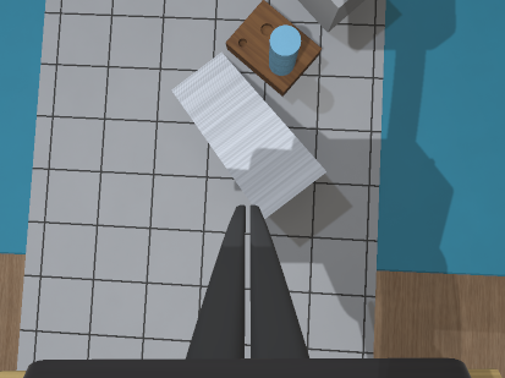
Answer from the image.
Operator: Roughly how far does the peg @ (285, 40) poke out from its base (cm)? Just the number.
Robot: 6
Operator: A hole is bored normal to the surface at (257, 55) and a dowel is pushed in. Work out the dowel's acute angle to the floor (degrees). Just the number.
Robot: 90
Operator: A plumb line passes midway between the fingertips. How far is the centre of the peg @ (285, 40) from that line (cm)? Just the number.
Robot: 12
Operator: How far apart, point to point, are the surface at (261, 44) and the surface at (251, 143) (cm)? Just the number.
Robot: 10
